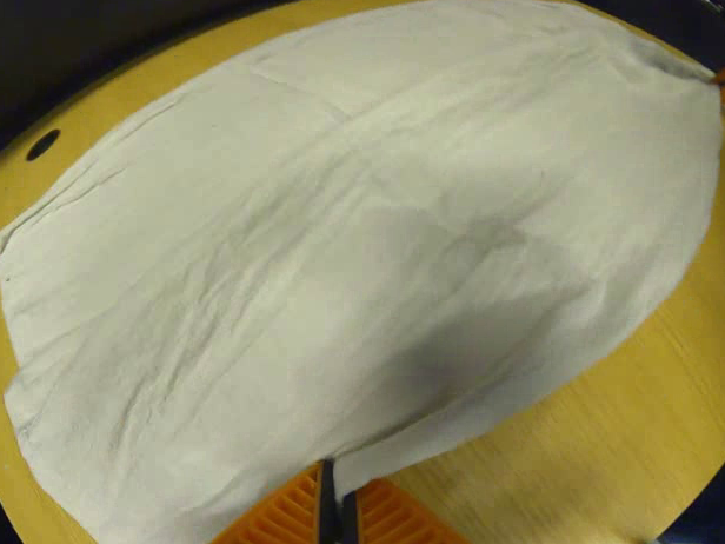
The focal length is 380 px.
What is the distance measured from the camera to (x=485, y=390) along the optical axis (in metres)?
0.135

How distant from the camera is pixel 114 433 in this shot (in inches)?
5.04

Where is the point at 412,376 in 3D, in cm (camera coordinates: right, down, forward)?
(2.0, 4.5, 14.0)

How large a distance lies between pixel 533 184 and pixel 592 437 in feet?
0.449

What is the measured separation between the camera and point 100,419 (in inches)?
5.13

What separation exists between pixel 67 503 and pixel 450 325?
0.216m

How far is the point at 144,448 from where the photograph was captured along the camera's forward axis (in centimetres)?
12.6

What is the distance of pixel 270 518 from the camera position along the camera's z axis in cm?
8.5

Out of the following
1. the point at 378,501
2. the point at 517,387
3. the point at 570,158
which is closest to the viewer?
the point at 378,501

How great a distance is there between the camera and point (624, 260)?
0.496 feet

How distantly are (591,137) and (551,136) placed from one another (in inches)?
1.24

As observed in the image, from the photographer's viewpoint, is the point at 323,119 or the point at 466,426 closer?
the point at 466,426

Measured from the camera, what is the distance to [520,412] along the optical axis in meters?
0.131

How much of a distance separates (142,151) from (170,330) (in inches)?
5.36

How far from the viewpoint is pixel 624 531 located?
0.101 metres

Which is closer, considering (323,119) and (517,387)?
(517,387)

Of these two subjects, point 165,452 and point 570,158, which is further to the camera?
point 570,158

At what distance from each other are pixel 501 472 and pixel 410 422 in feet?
0.150

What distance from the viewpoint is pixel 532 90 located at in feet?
0.680

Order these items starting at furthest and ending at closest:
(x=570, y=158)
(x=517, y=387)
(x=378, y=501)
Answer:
1. (x=570, y=158)
2. (x=517, y=387)
3. (x=378, y=501)

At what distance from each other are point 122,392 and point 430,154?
0.196m

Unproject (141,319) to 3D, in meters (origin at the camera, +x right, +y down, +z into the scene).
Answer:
(-0.100, 0.022, 0.149)

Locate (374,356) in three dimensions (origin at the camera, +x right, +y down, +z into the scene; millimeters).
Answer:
(5, 37, 143)
